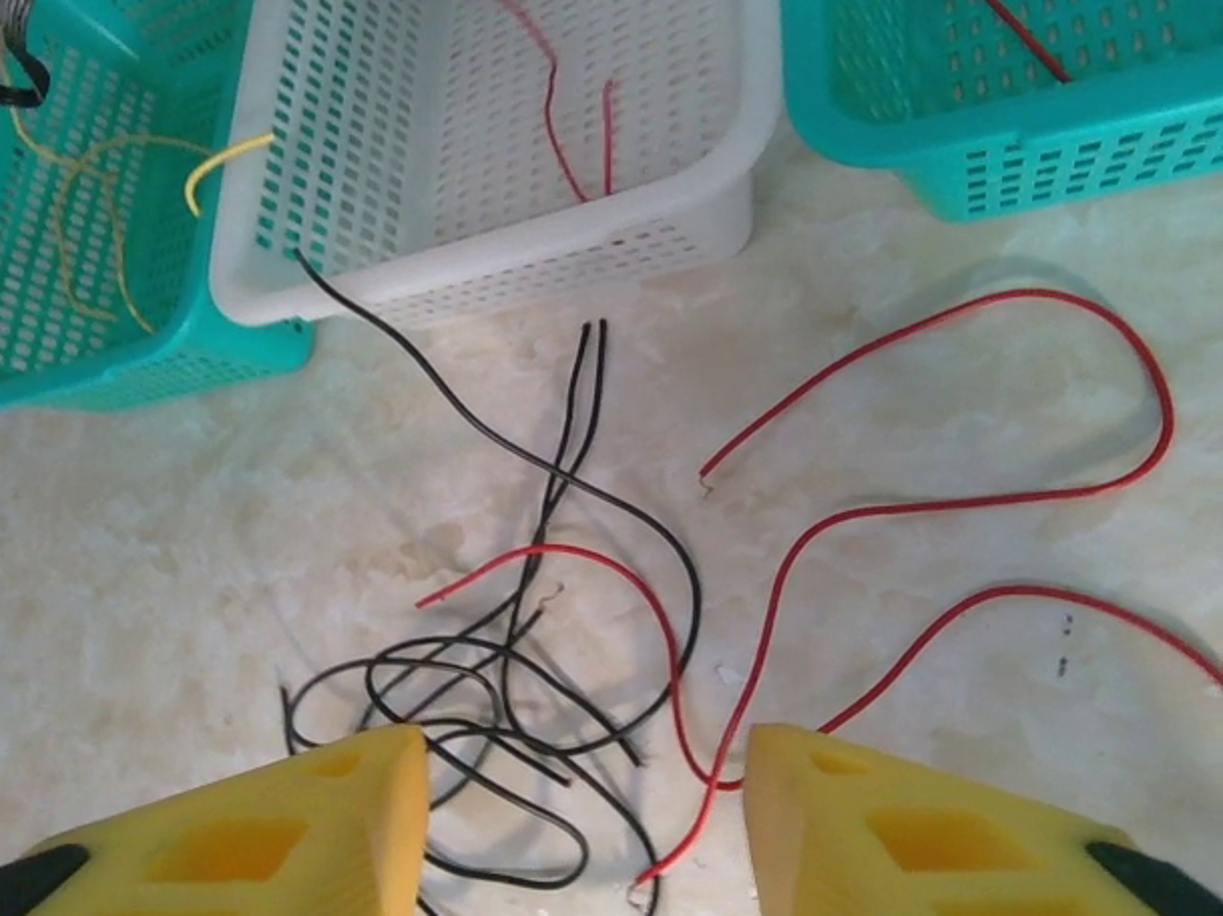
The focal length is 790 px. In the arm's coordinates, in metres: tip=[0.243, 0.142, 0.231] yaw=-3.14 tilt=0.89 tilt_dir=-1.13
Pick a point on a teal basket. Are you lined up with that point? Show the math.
Teal basket: at (908, 77)
Going straight down, the gripper lands at: (877, 744)
Error right in the image ≈ 0.047 m
Error up in the image ≈ 0.260 m
Image right, in the arm's axes = (cos(yaw), sin(yaw)) = (cos(-3.14), sin(-3.14)) = (-1.000, -0.002)
Image up, in the arm's axes = (-sin(yaw), cos(yaw)) = (0.002, -1.000)
Move = error right × image right + error up × image up = 0.047 × (-1.000, -0.002) + 0.260 × (0.002, -1.000) = (-0.046, -0.260) m
Goal = tip + move = (0.243, 0.142) + (-0.046, -0.260) = (0.197, -0.118) m
Length of the move = √((-0.046)² + (-0.260)²) = 0.264 m
Lined up (within 0.02 m)? 0.264 ≥ 0.02, so no
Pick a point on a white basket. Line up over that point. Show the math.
White basket: at (408, 175)
Going straight down, the gripper lands at: (877, 744)
Error right in the image ≈ -0.216 m
Error up in the image ≈ 0.308 m
Image right, in the arm's axes = (cos(yaw), sin(yaw)) = (cos(-3.14), sin(-3.14)) = (-1.000, -0.002)
Image up, in the arm's axes = (-sin(yaw), cos(yaw)) = (0.002, -1.000)
Move = error right × image right + error up × image up = -0.216 × (-1.000, -0.002) + 0.308 × (0.002, -1.000) = (0.217, -0.308) m
Goal = tip + move = (0.243, 0.142) + (0.217, -0.308) = (0.460, -0.166) m
Length of the move = √(0.217² + (-0.308)²) = 0.377 m
Already lined up (within 0.02 m)? 0.377 ≥ 0.02, so no
